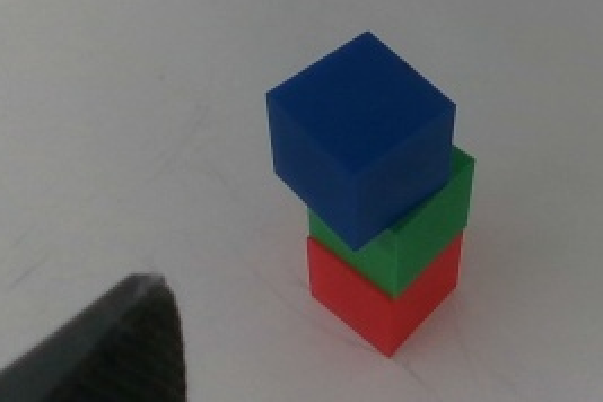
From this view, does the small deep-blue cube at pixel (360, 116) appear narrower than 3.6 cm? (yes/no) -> no
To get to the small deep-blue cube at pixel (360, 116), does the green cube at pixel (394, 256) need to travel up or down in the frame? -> up
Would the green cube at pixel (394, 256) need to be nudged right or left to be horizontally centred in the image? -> left
